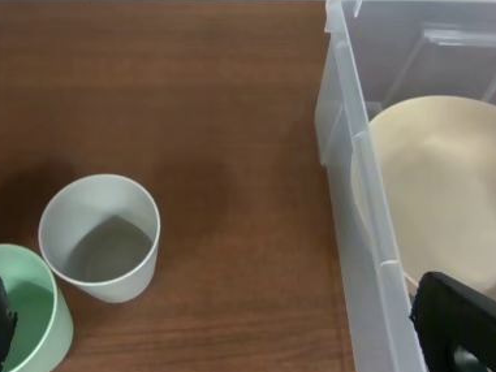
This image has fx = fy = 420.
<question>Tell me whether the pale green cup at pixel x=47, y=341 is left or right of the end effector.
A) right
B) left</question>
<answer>B)</answer>
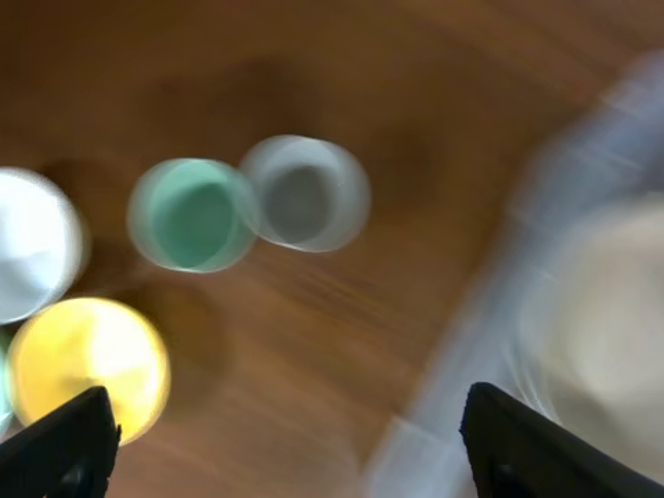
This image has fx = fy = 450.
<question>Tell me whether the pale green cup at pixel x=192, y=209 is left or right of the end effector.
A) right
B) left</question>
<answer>B)</answer>
